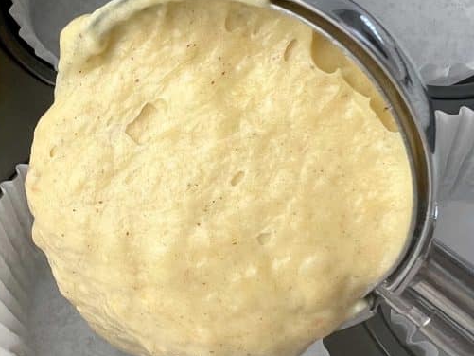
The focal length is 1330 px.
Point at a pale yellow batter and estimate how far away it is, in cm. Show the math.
Position in the image: (214, 176)
Edges: (112, 8), (316, 338)
Size in pixels = √((316 − 112)² + (338 − 8)²) = 388 px
Actual size ≈ 6.4 cm
Depth = focal length × actual size ÷ size in pixels = 1330 × 6.4 ÷ 388 = 21.9 cm
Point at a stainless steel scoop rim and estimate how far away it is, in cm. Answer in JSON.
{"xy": [355, 46], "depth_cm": 19.4}
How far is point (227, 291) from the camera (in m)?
0.223
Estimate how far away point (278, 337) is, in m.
0.225
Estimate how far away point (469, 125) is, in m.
0.288
